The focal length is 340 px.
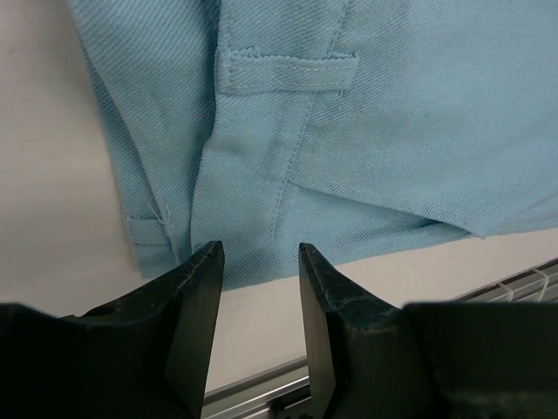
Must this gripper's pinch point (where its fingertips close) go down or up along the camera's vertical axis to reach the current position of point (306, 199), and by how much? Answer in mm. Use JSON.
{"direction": "up", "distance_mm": 24}

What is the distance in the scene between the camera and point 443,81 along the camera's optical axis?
0.156 meters

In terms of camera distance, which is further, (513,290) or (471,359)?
(513,290)

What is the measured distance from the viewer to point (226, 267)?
17.4cm

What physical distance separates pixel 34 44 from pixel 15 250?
0.085 meters

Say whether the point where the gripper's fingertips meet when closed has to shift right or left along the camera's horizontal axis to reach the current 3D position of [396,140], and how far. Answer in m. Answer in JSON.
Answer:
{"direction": "right", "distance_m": 0.064}

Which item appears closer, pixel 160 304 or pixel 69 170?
pixel 160 304

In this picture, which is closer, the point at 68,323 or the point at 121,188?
the point at 68,323

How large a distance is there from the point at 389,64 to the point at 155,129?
0.319ft

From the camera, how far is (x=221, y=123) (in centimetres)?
12.9

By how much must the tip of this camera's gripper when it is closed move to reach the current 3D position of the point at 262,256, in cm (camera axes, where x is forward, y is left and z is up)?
(2.8, 0.0, -0.6)

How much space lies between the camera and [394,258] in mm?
243

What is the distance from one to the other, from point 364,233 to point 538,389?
176 mm

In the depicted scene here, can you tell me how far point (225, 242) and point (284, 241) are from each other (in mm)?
33

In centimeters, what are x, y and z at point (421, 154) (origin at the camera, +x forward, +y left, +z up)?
(17.2, -7.5, 2.9)

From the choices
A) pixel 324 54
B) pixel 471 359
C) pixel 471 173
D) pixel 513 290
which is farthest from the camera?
pixel 513 290

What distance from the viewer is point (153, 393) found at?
6.9cm

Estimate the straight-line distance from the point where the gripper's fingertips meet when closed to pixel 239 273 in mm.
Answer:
34

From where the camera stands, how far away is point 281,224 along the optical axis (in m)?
0.174

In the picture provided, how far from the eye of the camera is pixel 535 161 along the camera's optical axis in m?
0.217

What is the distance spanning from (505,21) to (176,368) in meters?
0.195

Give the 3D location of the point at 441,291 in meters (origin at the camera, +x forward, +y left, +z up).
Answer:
(0.285, -0.142, -0.066)

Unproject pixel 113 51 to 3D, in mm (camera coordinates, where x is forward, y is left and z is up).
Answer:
(102, 48, 49)

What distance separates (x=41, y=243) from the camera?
149 mm

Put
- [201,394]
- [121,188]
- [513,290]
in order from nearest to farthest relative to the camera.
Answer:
1. [201,394]
2. [121,188]
3. [513,290]

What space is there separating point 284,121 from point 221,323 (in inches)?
5.12

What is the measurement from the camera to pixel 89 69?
4.90 inches
